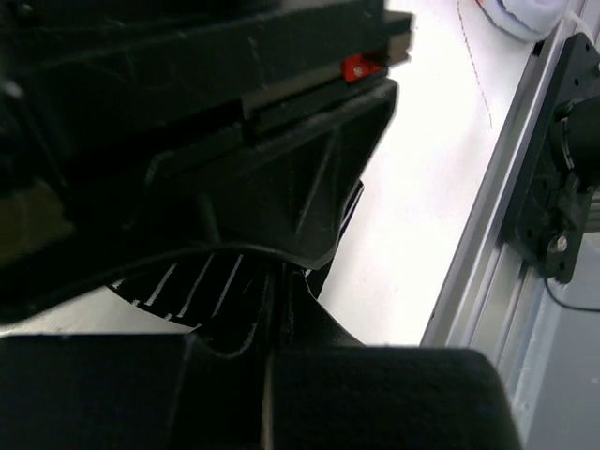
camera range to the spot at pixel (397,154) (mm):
206
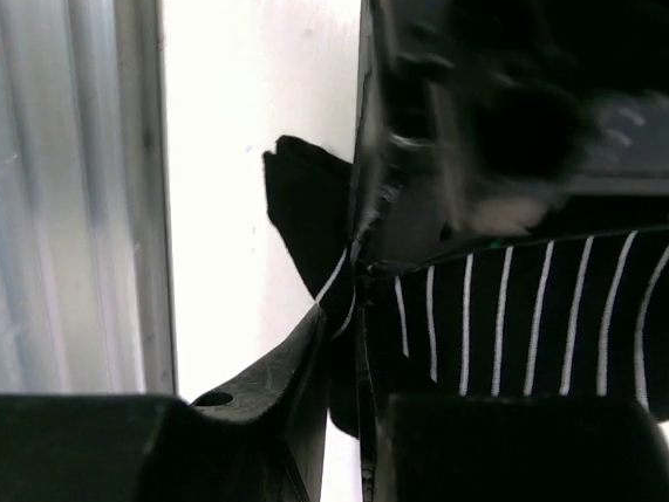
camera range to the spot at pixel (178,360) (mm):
198
